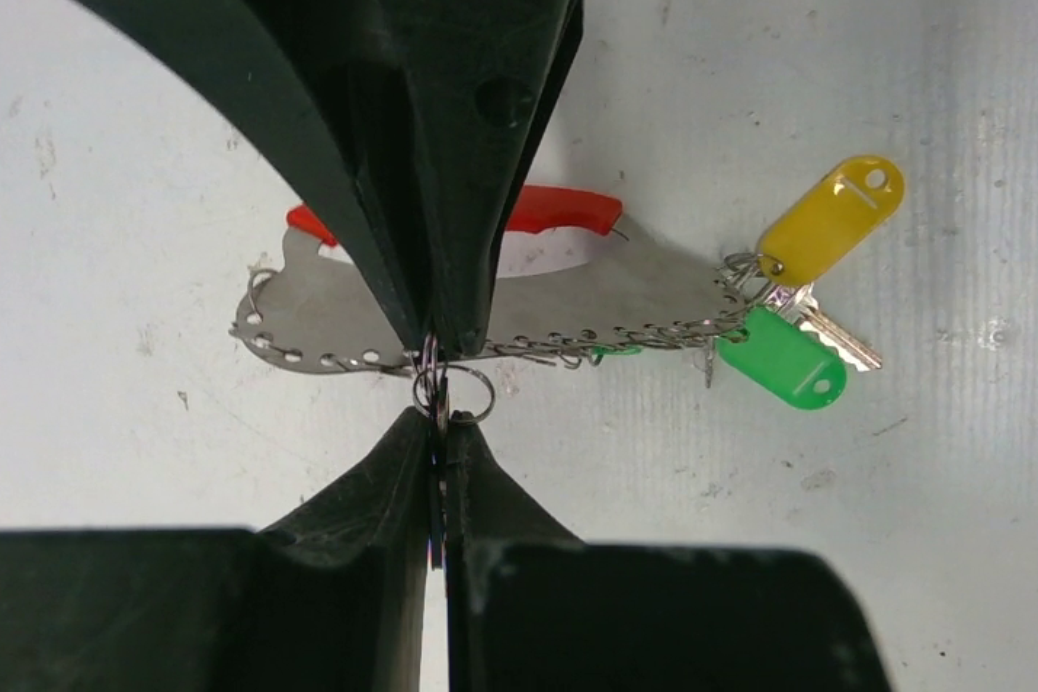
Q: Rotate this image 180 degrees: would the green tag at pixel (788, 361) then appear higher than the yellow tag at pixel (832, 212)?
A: yes
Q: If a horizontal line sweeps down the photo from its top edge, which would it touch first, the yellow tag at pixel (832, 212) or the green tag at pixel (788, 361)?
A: the yellow tag
